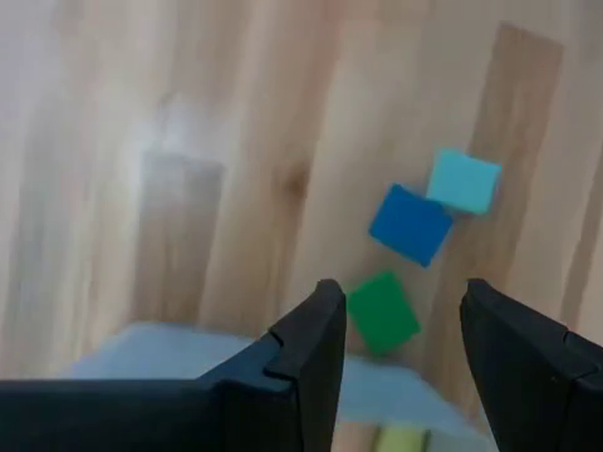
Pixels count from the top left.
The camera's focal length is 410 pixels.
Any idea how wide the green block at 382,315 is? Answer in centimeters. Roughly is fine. About 3 cm.
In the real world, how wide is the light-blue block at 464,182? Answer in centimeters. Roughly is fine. About 4 cm.
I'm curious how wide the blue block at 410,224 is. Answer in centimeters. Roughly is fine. About 4 cm.
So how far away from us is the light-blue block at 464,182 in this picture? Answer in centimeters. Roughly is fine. About 22 cm.
